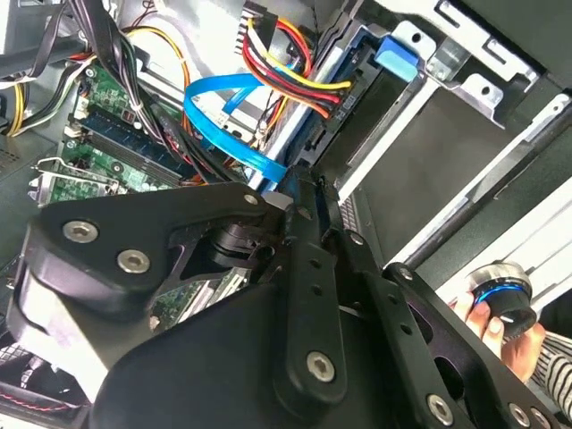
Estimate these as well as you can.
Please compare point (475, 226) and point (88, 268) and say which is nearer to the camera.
That would be point (88, 268).
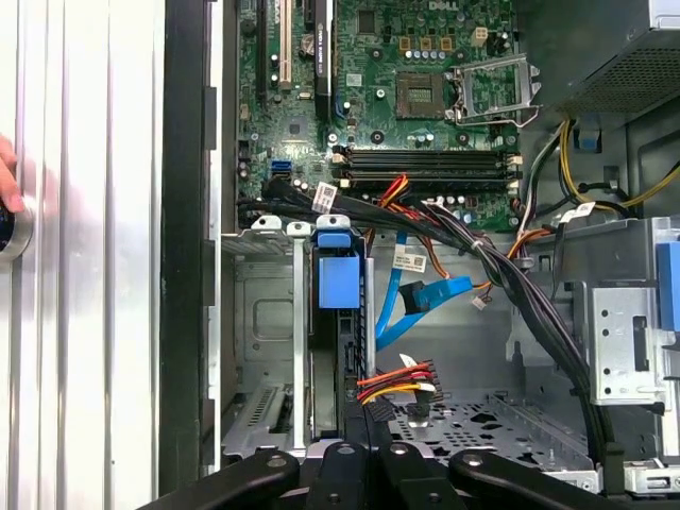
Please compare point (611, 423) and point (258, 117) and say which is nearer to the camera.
That would be point (611, 423).
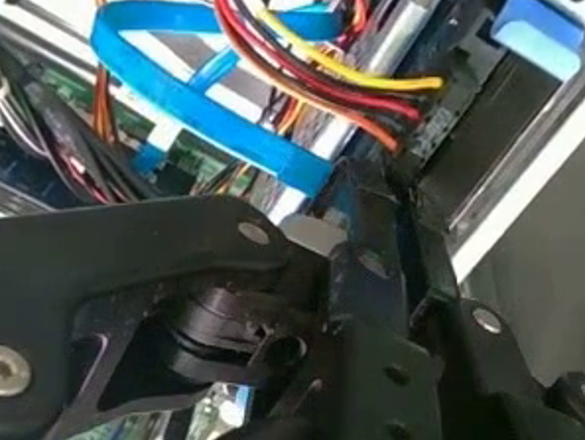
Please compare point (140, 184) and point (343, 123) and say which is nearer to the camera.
That would be point (343, 123).
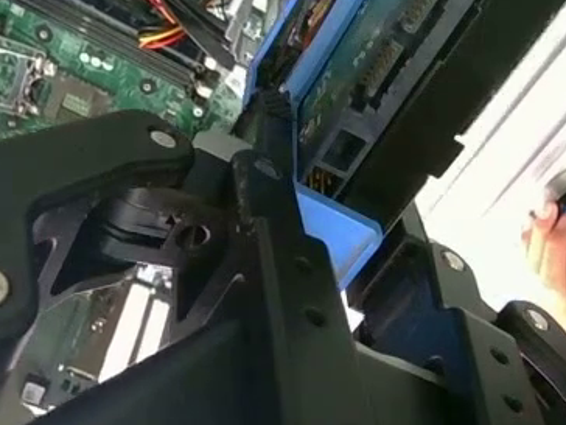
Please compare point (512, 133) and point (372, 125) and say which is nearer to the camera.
That would be point (372, 125).
